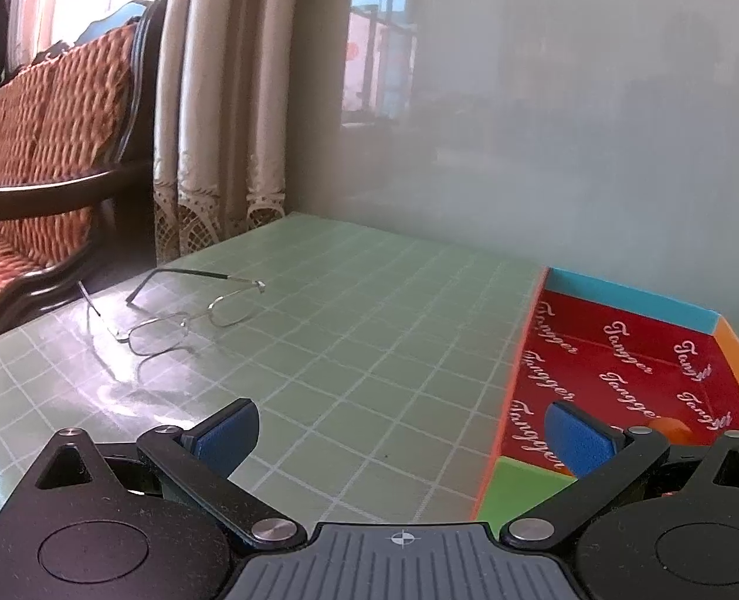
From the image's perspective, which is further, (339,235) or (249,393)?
(339,235)

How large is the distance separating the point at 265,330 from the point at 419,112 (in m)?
0.376

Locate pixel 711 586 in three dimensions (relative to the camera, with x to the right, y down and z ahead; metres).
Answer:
(0.046, 0.040, 0.036)

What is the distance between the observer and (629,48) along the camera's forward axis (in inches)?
15.12

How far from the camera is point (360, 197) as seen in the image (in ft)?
2.067

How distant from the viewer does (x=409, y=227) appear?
0.607 metres

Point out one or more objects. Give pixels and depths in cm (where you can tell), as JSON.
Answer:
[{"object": "green grid mat", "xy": [345, 338], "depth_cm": 32.6}, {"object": "wooden bench", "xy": [34, 174], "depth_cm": 81.0}, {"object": "red-lined box", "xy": [627, 362], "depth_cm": 31.4}, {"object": "orange fruit", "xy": [671, 426]}]

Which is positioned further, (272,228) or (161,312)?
(272,228)

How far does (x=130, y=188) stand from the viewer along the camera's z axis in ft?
2.073

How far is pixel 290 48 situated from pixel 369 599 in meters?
0.716

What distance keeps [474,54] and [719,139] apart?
1.067 feet

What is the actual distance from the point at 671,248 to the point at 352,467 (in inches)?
18.15

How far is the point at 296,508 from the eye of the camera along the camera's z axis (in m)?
0.185

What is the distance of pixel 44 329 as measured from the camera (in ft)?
0.942

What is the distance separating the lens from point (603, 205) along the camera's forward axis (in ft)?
1.533

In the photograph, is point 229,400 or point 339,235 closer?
point 229,400

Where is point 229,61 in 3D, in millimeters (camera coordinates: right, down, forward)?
(-212, -348, 552)

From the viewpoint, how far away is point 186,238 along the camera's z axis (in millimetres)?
610
